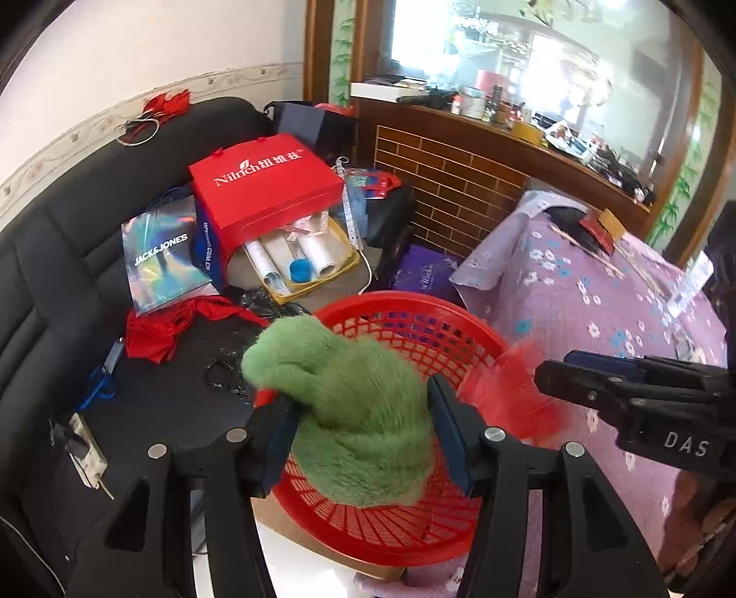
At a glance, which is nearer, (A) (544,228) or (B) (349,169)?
(A) (544,228)

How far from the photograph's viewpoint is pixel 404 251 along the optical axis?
1.07 metres

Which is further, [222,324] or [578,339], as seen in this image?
[222,324]

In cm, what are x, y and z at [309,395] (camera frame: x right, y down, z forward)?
(-2.0, 3.1, 9.4)

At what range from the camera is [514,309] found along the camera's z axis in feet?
1.05

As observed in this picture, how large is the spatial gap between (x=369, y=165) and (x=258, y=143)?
515 mm

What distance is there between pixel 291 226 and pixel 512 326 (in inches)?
22.85

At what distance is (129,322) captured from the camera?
0.55m

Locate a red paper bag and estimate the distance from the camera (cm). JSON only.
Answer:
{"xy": [267, 184], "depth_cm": 63.6}

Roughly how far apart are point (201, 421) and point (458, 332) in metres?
0.54

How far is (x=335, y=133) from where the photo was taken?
89.8 cm

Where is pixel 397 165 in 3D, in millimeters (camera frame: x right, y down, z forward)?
(121, -551, 1003)

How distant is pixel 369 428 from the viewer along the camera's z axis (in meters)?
0.09

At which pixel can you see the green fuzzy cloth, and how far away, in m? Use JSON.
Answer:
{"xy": [354, 405], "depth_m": 0.094}

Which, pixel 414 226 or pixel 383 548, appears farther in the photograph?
pixel 414 226

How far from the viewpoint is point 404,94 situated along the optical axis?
772 mm

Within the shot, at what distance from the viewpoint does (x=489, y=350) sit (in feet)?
0.73

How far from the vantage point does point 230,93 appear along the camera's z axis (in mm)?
849

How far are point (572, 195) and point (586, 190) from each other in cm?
5.9

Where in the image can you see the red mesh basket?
[413, 331]
